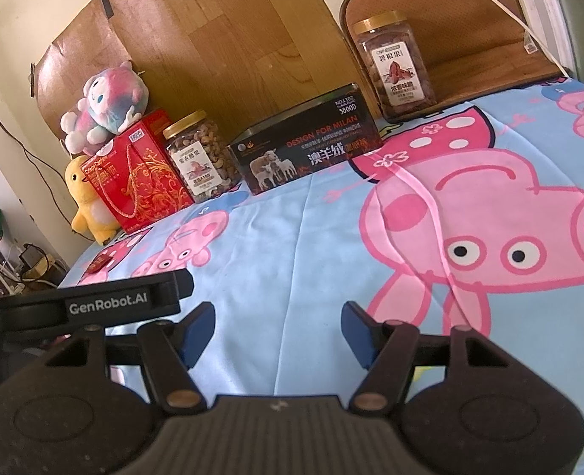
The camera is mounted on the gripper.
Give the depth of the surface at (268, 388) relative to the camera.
~186 mm
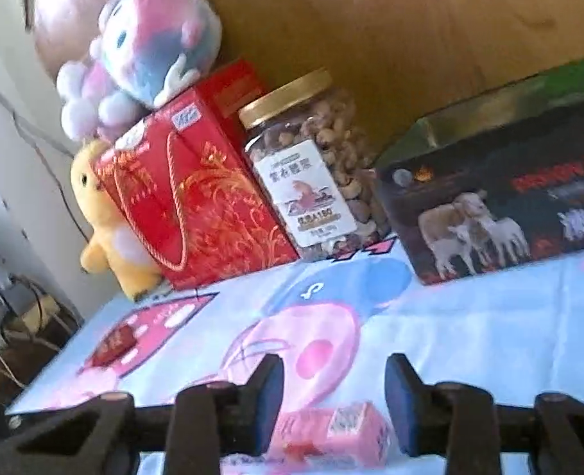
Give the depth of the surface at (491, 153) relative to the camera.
~228 mm
